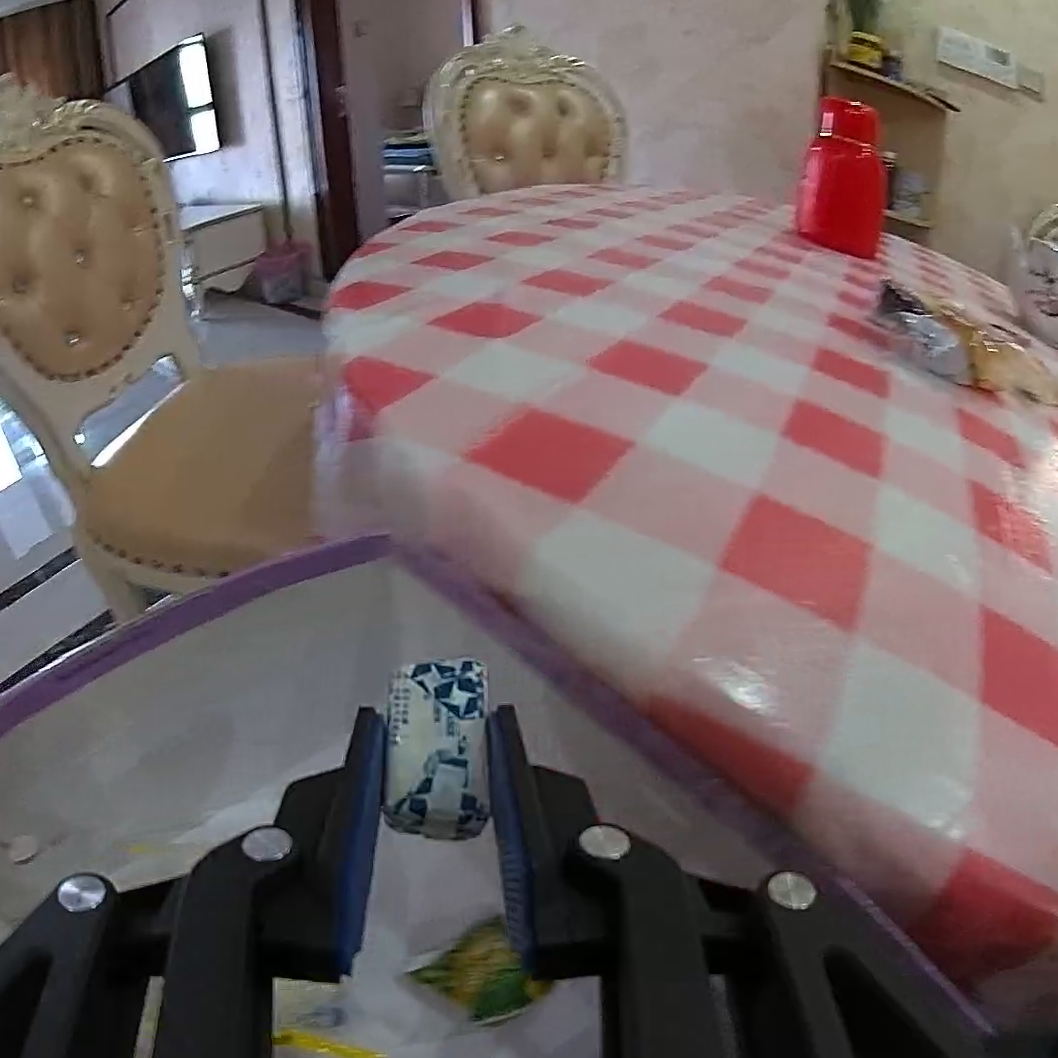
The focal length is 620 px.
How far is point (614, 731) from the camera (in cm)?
18.5
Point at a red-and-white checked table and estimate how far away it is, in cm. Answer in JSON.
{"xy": [740, 516], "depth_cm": 22.0}
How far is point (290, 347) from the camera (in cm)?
230.5
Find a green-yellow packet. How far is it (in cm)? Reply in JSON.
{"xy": [483, 976], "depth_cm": 20.5}
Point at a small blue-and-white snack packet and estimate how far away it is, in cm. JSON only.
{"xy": [439, 759], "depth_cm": 11.6}
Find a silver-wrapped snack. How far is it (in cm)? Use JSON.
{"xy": [931, 340], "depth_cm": 32.2}
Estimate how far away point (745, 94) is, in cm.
101.7
